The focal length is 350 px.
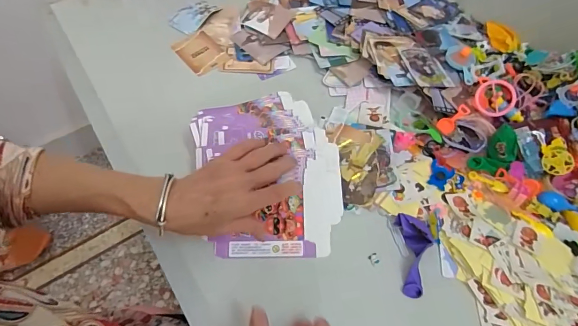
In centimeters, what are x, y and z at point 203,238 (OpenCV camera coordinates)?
(-10.1, 8.9, 40.5)

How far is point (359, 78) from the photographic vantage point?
53.2 cm

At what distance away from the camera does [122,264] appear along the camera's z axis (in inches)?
39.98

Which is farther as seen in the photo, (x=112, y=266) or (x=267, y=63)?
(x=112, y=266)

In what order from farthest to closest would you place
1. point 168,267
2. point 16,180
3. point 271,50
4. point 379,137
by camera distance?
point 271,50
point 379,137
point 168,267
point 16,180

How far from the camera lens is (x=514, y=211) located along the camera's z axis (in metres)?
0.423

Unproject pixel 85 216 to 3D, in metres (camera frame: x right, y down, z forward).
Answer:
(-0.632, 0.167, 1.076)

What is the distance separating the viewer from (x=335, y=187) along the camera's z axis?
0.432 metres

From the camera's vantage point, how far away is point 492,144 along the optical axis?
451 mm

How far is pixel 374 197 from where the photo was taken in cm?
43.5

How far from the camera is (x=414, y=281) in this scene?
0.375 meters

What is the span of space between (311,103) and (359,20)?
177 mm

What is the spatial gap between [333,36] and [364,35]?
0.158ft

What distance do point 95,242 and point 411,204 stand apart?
98.2 centimetres

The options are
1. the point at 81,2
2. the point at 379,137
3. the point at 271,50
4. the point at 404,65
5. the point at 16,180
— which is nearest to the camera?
the point at 16,180

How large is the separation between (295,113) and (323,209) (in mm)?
129

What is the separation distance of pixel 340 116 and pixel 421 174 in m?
0.140

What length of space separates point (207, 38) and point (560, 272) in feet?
1.889

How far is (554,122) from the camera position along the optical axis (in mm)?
465

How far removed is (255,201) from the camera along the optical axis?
1.171ft

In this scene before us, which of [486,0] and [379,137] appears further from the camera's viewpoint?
[486,0]

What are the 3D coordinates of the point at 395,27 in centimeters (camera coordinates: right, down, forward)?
(17.6, -22.1, 57.5)

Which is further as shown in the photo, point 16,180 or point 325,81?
point 325,81
